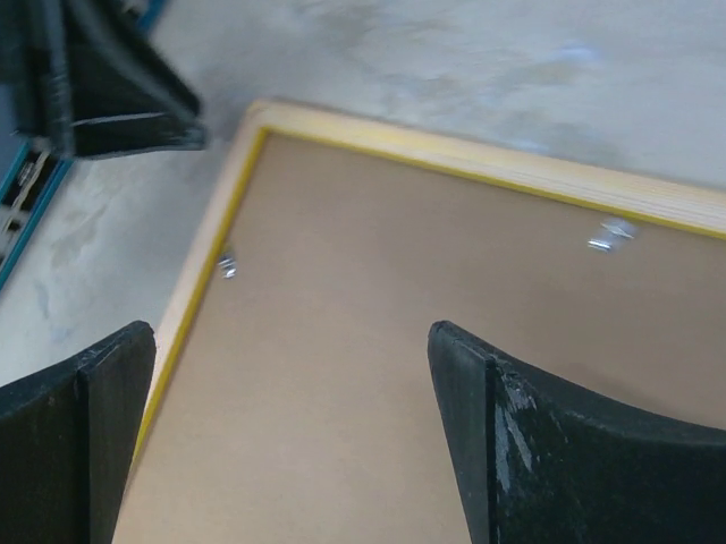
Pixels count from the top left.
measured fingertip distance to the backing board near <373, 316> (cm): 11.0
